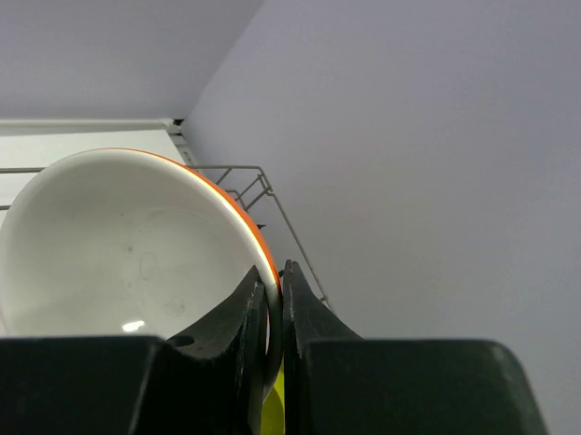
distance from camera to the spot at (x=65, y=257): 15.8 cm
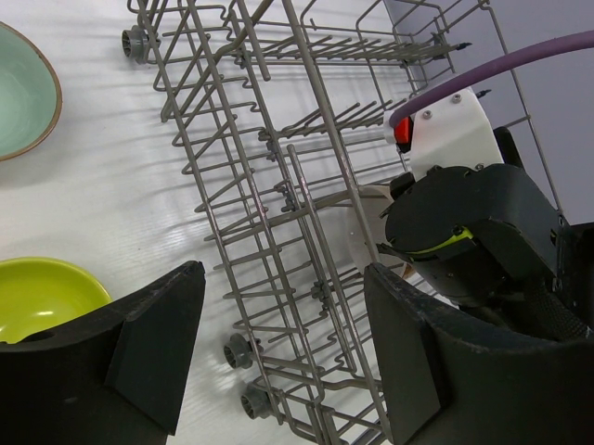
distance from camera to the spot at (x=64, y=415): 6.2 cm
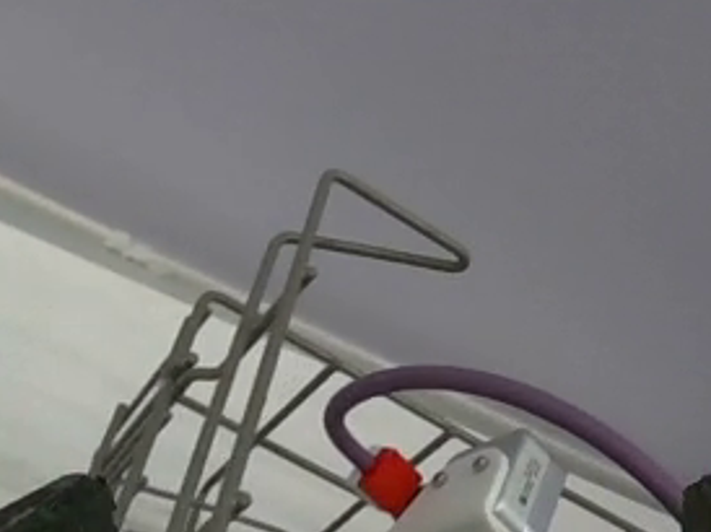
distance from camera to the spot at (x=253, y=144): 57.1 cm
